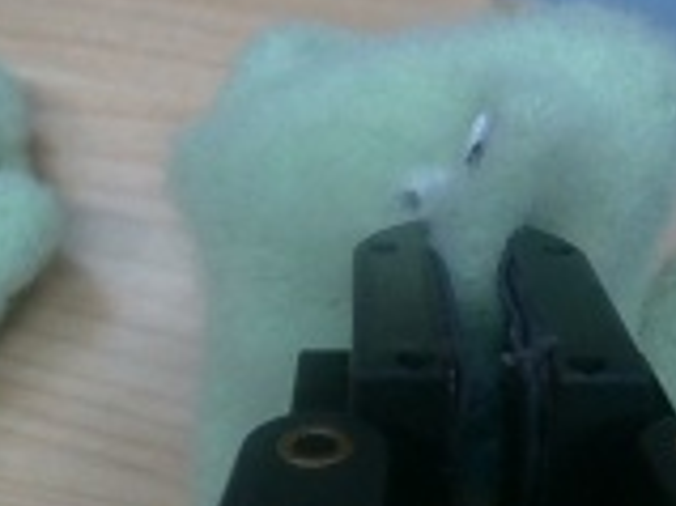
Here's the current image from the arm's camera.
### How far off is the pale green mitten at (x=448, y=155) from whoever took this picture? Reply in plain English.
The pale green mitten at (x=448, y=155) is at a depth of 111 mm.

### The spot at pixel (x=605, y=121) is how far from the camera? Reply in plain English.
The z-distance from the camera to the spot at pixel (x=605, y=121) is 118 mm.

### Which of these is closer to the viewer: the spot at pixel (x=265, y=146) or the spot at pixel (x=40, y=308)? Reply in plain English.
Of the spot at pixel (x=265, y=146) and the spot at pixel (x=40, y=308), the shallower in depth is the spot at pixel (x=265, y=146).

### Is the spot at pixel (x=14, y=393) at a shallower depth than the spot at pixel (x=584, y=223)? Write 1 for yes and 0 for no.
0

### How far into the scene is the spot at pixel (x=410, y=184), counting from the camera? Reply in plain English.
In camera coordinates, the spot at pixel (x=410, y=184) has a depth of 111 mm.

